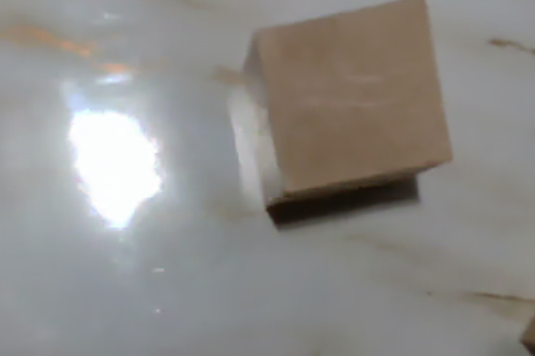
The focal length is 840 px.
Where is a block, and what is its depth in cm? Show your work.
Pixel: (342, 79)
Edges: (326, 18), (357, 186)
Size in pixels = √((357 - 326)² + (186 - 18)²) = 171 px
Real size ≈ 5.8 cm
Distance from the camera = focal length · real size / size in pixels = 840 · 5.8 / 171 = 28.5 cm
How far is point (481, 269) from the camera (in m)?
0.344
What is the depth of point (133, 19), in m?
0.345
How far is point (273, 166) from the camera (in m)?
0.302
